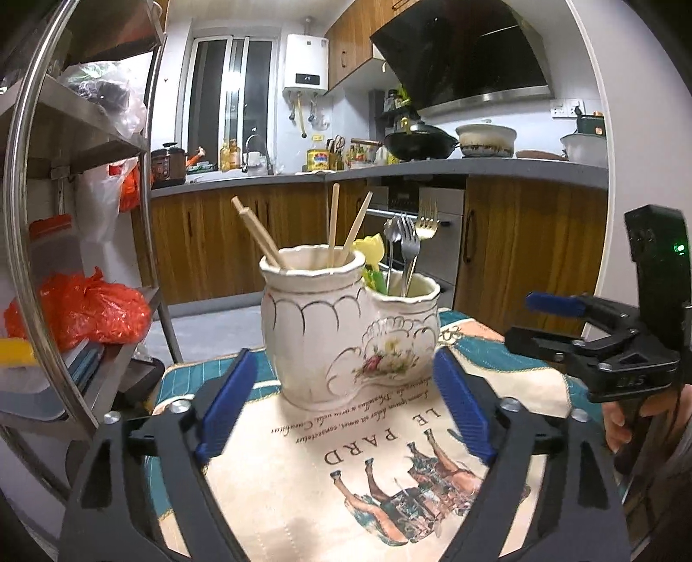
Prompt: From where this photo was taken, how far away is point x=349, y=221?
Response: 133.3 cm

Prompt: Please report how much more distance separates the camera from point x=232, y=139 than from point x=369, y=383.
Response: 151.0 cm

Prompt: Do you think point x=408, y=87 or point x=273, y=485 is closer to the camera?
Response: point x=273, y=485

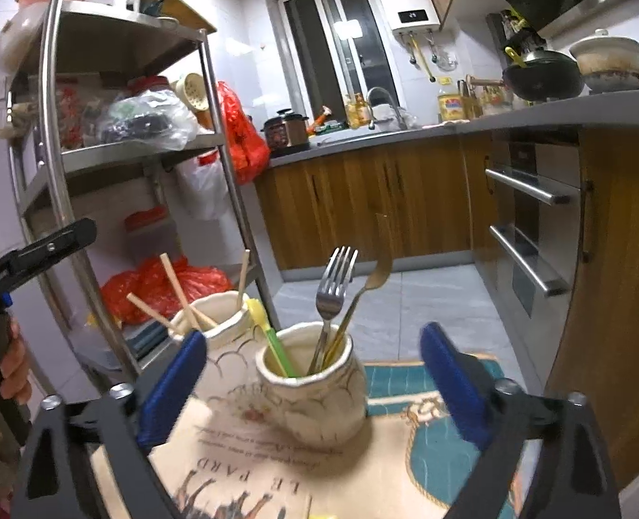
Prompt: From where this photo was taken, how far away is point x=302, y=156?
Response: 148.5 cm

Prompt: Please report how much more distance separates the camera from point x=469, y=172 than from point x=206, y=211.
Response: 17.6 cm

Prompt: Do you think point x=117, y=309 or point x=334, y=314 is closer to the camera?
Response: point x=334, y=314

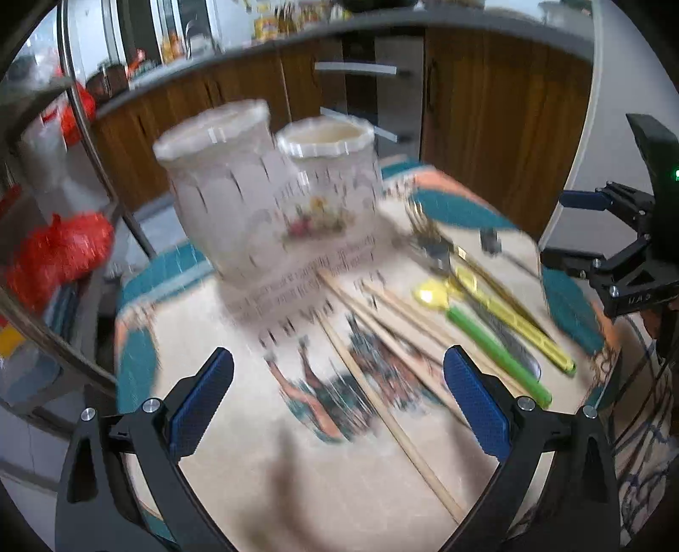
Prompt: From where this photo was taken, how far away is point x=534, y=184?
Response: 38.5 cm

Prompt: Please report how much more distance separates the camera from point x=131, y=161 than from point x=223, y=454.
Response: 86.2 cm

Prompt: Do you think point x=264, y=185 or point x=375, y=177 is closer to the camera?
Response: point x=264, y=185

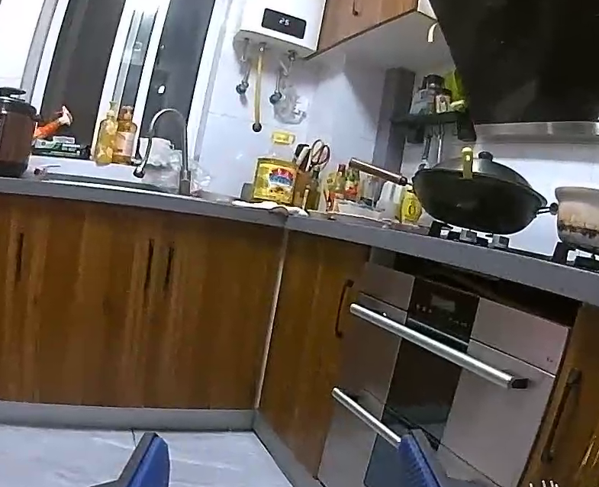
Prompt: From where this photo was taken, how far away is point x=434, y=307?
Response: 87.5 cm

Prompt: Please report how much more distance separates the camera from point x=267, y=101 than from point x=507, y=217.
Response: 91.8 cm

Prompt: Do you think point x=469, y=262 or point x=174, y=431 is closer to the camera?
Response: point x=469, y=262

